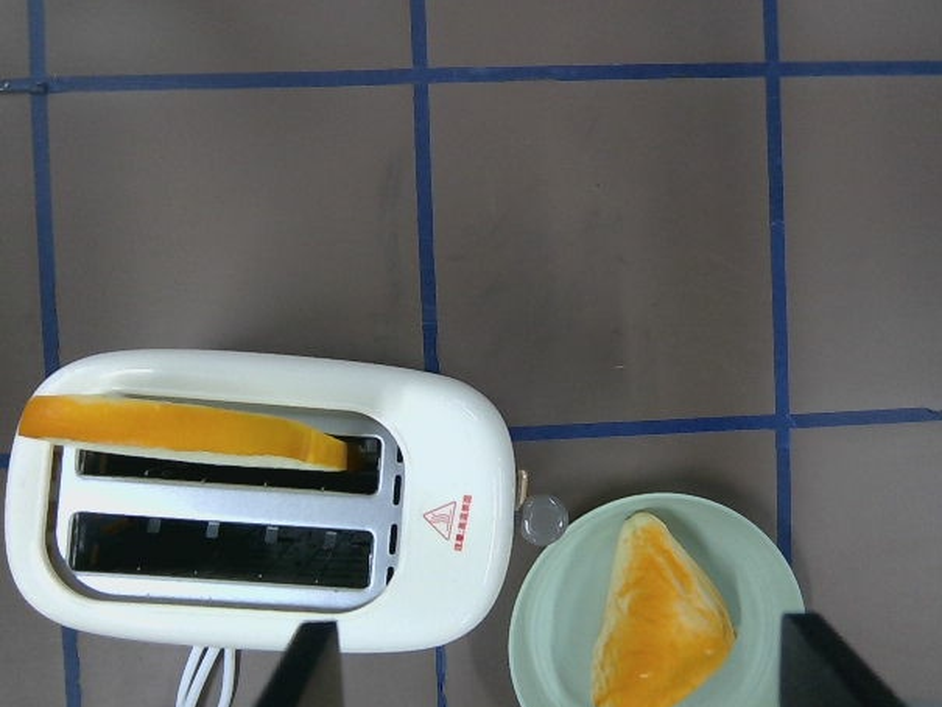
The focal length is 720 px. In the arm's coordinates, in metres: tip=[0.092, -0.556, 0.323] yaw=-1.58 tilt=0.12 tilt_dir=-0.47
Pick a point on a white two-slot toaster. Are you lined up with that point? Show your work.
White two-slot toaster: at (140, 548)
Where the gripper would land: (510, 508)
Gap right in the picture: about -0.178 m
Gap up in the picture: about -0.022 m
Picture right, in the arm's axes = (cos(yaw), sin(yaw)) = (cos(-1.58), sin(-1.58)) = (-0.009, -1.000)
Picture up, in the arm's axes = (-sin(yaw), cos(yaw)) = (1.000, -0.009)
Move = gap right * picture right + gap up * picture up = -0.178 * (-0.009, -1.000) + (-0.022) * (1.000, -0.009) = (-0.020, 0.178) m
Target = tip + move = (0.092, -0.556) + (-0.020, 0.178) = (0.072, -0.378) m
Length of the move = sqrt((-0.020)^2 + 0.178^2) = 0.179 m
Lined up (within 0.02 m)? 0.179 >= 0.02, so no
